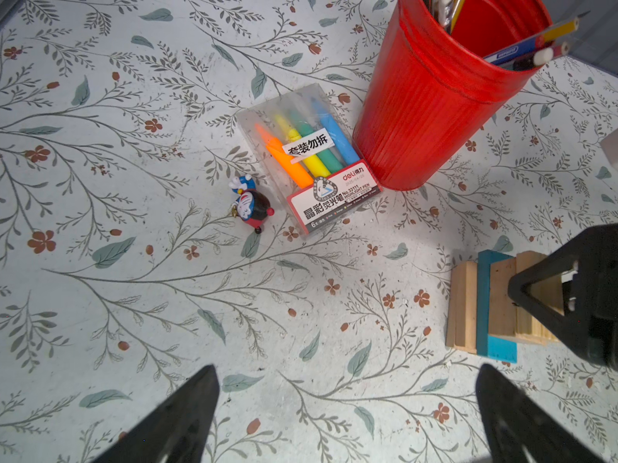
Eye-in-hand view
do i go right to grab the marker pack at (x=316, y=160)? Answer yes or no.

No.

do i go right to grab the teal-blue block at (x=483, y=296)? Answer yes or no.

Yes.

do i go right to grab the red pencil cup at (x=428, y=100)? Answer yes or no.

Yes.

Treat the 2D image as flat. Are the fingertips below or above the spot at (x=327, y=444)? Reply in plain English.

The fingertips appear above the spot at (x=327, y=444) in the 2D image.

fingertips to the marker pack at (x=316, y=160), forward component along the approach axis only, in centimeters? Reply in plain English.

The approach-axis offset between the TCP and the marker pack at (x=316, y=160) is 20.6 cm.

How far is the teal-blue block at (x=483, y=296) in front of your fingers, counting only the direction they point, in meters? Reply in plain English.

Looking down the gripper's axis, the fingertips are behind the teal-blue block at (x=483, y=296) by 0.126 m.

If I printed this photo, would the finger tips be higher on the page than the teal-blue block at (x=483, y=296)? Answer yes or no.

No.

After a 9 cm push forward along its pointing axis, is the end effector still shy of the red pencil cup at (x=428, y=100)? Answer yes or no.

Yes.

